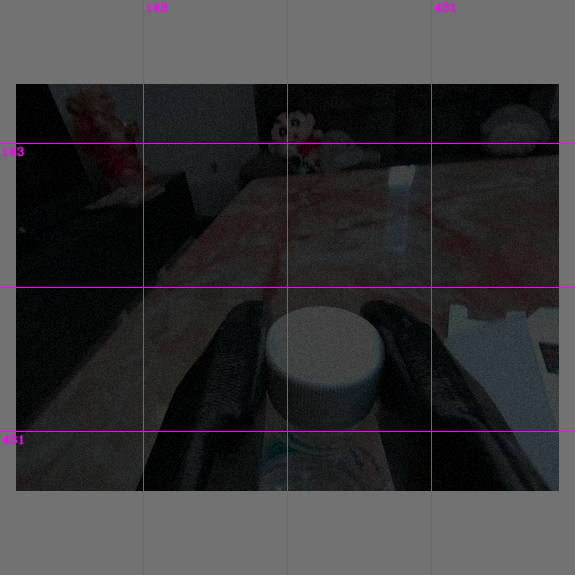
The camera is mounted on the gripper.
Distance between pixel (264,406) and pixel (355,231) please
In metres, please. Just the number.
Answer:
0.439
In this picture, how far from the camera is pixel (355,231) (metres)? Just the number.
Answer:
0.490
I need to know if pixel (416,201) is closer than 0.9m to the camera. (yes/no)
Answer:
Yes
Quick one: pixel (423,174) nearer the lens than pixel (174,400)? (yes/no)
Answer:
No
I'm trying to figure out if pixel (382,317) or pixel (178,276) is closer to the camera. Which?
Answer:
pixel (382,317)
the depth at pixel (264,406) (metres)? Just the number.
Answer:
0.074
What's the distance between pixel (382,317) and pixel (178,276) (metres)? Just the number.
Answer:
0.386
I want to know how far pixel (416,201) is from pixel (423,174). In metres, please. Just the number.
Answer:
0.178
